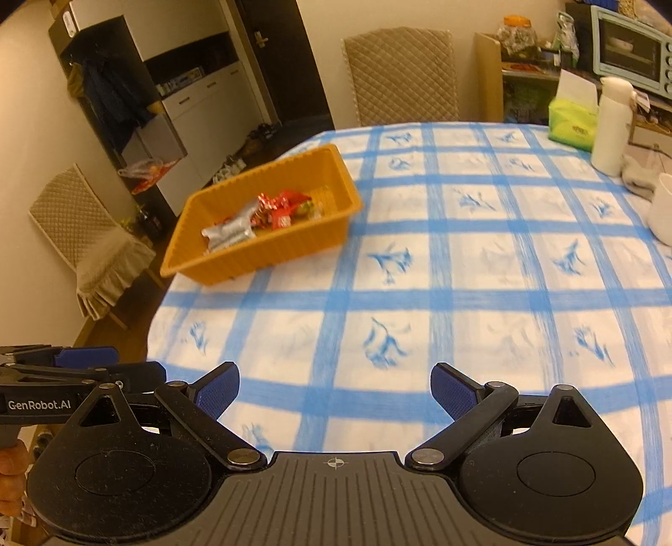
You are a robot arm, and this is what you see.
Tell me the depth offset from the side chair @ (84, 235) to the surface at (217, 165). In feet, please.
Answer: 3.0ft
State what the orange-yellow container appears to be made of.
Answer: plastic
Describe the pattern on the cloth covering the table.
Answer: blue and white checks with blue plant motifs
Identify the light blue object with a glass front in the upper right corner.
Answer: a toaster oven
